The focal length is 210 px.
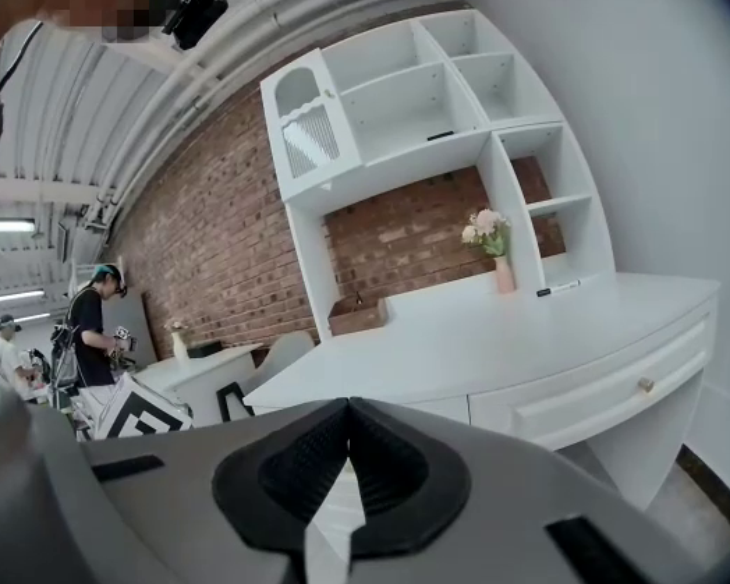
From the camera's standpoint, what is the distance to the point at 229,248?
3.789 feet

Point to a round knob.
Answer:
(644, 385)

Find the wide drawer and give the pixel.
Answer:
[612,390]

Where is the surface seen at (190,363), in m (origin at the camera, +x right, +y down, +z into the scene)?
(-1.033, 0.423, 0.982)

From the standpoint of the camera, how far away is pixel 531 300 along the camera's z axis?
1.707 ft

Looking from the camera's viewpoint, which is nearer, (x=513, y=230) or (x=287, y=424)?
(x=287, y=424)

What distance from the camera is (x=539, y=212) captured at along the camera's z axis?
58.3 centimetres

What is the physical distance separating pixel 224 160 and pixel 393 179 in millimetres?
1190

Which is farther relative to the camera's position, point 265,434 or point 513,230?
point 513,230

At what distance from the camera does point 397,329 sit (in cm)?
63.8

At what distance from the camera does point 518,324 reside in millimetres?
395

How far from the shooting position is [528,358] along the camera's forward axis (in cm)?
26.1

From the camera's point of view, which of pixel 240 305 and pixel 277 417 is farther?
pixel 240 305

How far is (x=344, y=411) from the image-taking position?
0.096m

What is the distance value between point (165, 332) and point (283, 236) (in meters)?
1.655

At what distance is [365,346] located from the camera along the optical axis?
0.550 metres

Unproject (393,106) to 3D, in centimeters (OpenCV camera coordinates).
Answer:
(12.8, -76.3, 70.9)

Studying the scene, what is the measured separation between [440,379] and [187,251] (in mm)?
1806

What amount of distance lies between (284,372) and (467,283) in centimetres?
70.4
